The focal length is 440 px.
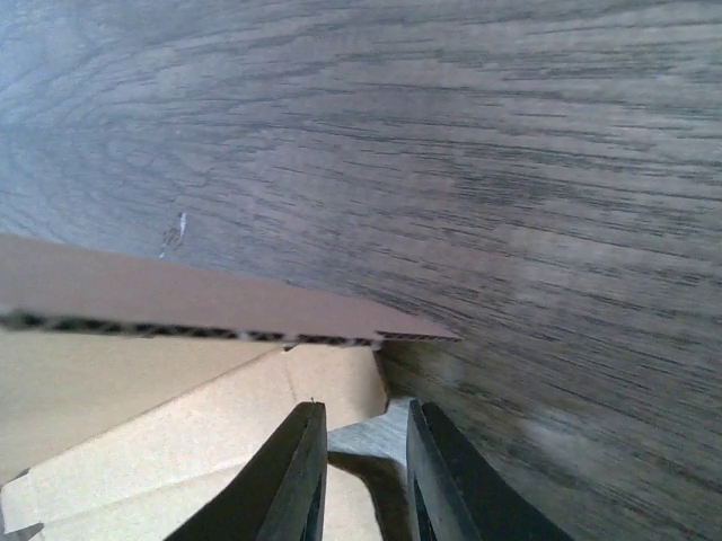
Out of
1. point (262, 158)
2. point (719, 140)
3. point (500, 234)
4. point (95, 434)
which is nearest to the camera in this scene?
point (719, 140)

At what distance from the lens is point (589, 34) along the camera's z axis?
0.304ft

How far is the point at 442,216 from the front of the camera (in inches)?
4.30

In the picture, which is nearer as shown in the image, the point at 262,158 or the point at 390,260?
the point at 390,260

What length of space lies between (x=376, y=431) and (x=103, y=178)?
0.19m

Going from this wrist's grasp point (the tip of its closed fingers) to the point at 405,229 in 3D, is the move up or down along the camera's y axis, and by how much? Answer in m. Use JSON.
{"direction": "up", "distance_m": 0.045}

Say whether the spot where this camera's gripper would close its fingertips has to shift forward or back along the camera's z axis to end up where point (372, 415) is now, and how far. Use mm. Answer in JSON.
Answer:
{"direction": "forward", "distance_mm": 18}

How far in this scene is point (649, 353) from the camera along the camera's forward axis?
0.267ft

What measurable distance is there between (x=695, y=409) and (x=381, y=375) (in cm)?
6.5

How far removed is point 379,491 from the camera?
0.370 ft

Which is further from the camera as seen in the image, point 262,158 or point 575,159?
point 262,158

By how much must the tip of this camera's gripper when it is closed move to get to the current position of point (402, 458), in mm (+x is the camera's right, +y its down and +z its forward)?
(9, 12, 14)

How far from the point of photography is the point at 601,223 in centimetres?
8.8

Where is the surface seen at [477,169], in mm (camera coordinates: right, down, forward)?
(28, -24, 105)

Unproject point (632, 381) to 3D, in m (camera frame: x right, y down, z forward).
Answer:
(0.052, 0.021, 0.083)

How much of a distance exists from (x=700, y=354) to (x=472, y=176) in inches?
2.27

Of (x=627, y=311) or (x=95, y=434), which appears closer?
(x=627, y=311)

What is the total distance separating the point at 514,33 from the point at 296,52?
7.4 centimetres

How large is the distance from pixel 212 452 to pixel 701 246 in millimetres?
148

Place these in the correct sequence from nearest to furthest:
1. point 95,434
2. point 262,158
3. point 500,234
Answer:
point 500,234, point 262,158, point 95,434

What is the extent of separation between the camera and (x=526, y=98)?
0.326ft

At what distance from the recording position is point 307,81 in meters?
0.14

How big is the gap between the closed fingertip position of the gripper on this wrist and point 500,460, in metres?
0.03

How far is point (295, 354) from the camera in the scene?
132mm

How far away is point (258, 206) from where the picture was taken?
15.0 centimetres

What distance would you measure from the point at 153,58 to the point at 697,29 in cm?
20.7

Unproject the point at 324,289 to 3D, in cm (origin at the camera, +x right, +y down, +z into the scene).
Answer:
(-1.0, 0.5, 12.9)
